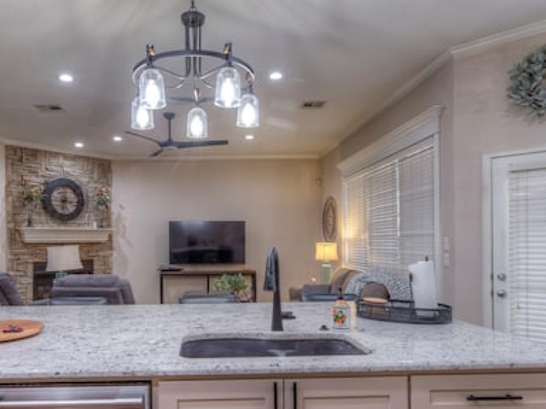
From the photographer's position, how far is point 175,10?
9.16 feet

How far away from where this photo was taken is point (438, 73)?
12.9ft

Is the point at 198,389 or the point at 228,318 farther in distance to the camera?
the point at 228,318

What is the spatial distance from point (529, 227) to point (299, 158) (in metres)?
4.54

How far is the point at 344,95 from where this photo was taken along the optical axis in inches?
182

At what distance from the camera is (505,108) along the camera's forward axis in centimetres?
353

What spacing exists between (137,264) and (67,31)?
4748 millimetres

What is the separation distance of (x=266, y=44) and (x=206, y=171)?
13.6ft

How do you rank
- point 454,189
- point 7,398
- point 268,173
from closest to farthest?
point 7,398, point 454,189, point 268,173

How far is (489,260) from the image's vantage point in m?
3.46

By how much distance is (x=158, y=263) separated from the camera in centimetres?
704

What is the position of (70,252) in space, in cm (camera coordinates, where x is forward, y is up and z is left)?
(606, -75, 321)

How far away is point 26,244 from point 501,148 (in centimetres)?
604

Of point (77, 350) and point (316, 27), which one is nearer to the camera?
point (77, 350)

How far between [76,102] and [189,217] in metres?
3.20

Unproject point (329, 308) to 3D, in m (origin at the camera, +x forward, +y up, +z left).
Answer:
(2.34, -0.59, -0.30)

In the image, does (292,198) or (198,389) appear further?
(292,198)

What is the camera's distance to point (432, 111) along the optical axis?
3899 mm

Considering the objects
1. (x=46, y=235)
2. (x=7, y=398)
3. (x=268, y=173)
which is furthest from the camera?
(x=268, y=173)

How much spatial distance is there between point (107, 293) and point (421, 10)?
3163 millimetres

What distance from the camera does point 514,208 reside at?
11.3 ft

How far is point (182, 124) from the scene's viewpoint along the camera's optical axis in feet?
17.9

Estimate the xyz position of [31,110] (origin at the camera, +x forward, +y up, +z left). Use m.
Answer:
(4.51, 1.09, 2.79)
